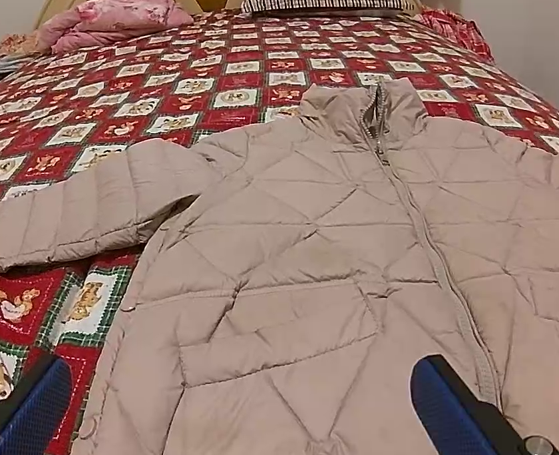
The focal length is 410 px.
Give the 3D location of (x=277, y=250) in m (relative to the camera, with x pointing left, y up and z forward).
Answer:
(0.001, -0.018, 0.327)

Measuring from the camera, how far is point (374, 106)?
1.637 feet

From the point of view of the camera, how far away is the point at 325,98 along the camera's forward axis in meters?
0.551

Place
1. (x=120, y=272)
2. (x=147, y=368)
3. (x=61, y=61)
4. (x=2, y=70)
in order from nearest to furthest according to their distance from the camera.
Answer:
1. (x=147, y=368)
2. (x=120, y=272)
3. (x=61, y=61)
4. (x=2, y=70)

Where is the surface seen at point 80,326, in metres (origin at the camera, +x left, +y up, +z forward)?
(0.160, -0.081, 0.297)

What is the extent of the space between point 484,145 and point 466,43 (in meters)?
1.172

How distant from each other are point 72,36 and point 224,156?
1185mm

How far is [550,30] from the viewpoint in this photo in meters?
1.401

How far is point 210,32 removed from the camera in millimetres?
1195

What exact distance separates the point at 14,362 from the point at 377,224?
33.2 cm

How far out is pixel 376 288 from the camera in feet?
0.937

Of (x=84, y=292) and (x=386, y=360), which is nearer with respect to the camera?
(x=386, y=360)

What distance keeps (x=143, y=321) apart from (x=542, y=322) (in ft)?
0.969

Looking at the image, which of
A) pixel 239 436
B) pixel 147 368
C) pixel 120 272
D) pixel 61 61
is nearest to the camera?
pixel 239 436

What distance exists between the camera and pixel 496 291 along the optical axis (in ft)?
0.919

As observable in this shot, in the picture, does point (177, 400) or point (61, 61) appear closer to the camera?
point (177, 400)

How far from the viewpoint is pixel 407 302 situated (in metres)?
0.275

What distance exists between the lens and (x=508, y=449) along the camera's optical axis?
0.065 metres

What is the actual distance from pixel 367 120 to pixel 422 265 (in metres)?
0.258

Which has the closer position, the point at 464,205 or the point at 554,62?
the point at 464,205

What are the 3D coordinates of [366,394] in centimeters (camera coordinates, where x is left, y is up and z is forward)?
(-5.2, -9.6, 22.0)

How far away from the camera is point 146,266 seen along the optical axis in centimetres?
31.9

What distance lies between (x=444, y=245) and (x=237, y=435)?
0.757 ft
